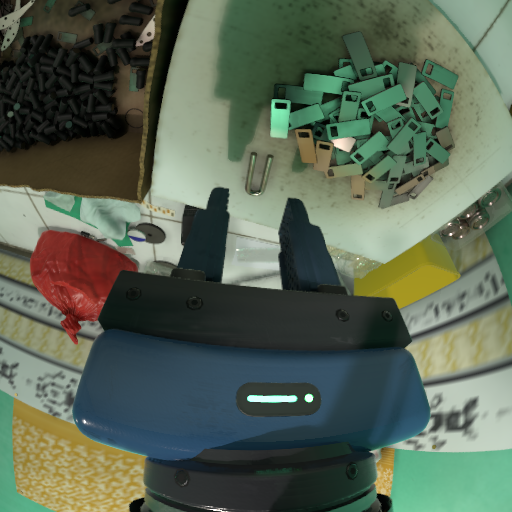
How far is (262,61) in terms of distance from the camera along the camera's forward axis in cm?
10.2

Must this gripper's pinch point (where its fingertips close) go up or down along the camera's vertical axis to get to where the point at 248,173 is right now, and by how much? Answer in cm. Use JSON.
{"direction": "up", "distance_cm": 3.4}

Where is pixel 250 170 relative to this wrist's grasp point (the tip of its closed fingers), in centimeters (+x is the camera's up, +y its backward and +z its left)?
(3.5, -1.9, 0.4)

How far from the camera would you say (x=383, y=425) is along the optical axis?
0.133ft

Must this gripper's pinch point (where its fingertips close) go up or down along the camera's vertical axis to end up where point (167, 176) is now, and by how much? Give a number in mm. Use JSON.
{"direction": "up", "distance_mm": 38}

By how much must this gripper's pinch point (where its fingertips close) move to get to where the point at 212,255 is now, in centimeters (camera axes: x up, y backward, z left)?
(-2.9, 5.9, 1.7)

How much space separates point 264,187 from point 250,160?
2.9 cm

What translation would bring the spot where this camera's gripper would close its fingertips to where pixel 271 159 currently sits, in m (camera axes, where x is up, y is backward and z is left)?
(0.041, -0.010, -0.012)

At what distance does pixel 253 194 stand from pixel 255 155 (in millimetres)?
40

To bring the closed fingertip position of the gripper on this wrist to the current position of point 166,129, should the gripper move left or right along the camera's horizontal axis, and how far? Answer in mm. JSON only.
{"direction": "left", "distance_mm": 63}

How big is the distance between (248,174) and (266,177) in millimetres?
14

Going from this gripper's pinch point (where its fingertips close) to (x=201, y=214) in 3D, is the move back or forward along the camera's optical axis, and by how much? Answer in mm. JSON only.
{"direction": "back", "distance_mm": 40}

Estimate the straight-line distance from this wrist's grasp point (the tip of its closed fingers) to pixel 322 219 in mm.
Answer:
97

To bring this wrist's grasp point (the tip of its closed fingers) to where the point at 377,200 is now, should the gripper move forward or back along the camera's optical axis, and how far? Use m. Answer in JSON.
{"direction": "forward", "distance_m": 0.042}

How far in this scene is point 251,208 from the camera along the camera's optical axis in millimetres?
214

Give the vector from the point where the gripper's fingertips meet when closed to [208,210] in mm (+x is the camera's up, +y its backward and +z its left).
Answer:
(-6, 36, 23)

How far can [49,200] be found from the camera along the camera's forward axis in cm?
32.6

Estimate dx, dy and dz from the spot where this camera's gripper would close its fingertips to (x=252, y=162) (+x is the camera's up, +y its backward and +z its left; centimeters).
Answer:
(3.9, -1.2, 0.2)

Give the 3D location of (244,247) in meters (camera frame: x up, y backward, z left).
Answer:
(0.017, -0.463, 0.023)

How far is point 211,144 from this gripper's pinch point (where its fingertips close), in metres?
0.060
